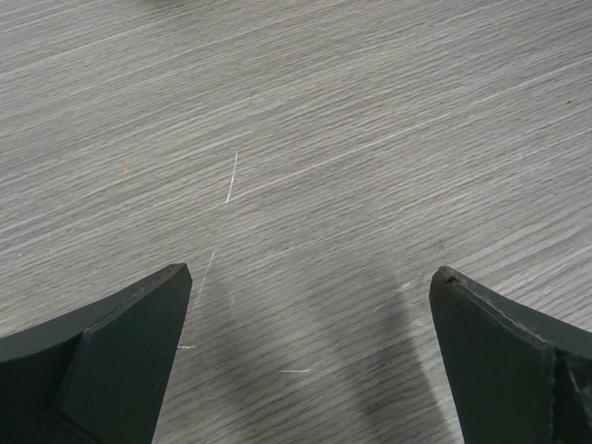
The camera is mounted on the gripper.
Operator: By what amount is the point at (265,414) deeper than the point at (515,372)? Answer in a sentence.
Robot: How much farther the point at (265,414) is than the point at (515,372) from the camera: 8.1 cm.
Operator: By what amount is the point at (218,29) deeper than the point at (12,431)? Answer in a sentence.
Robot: How much farther the point at (218,29) is than the point at (12,431) from the camera: 17.8 cm.
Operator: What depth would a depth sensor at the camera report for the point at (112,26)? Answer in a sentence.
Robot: In camera coordinates, the point at (112,26) has a depth of 25.0 cm.
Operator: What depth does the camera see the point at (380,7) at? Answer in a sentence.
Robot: The range from the camera to the point at (380,7) is 24.5 cm.
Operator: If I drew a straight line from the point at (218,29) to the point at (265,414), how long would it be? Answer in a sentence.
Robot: The real-world distance between the point at (218,29) and the point at (265,414) is approximately 20.7 cm.
